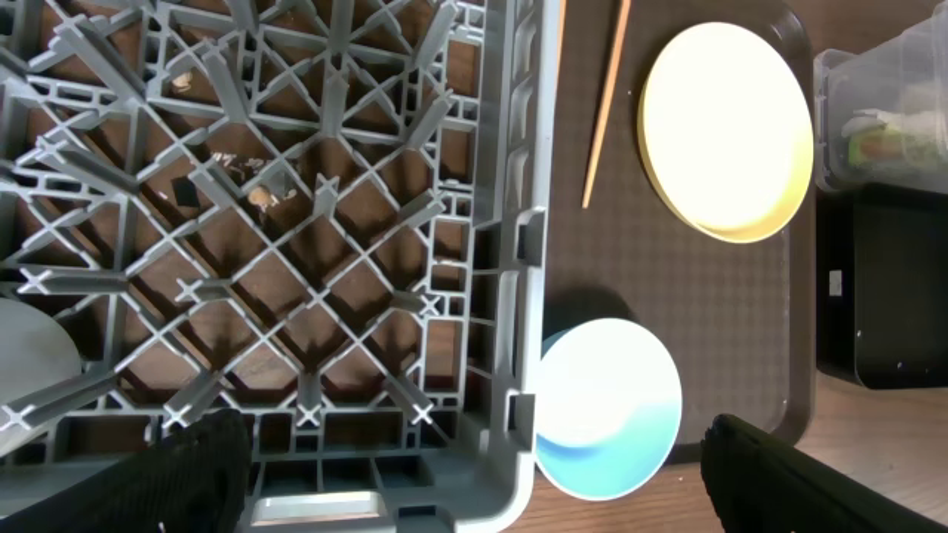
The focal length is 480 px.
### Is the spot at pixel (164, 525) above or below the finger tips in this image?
The spot at pixel (164, 525) appears below the finger tips in the image.

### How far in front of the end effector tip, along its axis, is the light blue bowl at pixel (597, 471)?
Approximately 16.7 centimetres.

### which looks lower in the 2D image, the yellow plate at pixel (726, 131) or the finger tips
In the 2D image, the finger tips appear lower than the yellow plate at pixel (726, 131).

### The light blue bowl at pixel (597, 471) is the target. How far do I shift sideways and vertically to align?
Go 8.4 centimetres right and 20.3 centimetres down.

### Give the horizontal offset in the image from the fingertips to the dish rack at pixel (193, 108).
16.3 centimetres left, approximately.

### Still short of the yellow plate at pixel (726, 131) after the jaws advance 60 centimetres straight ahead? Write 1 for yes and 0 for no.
0

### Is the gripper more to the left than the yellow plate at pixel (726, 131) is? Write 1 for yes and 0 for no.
1

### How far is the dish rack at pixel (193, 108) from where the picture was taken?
Looks like 27.4 centimetres.

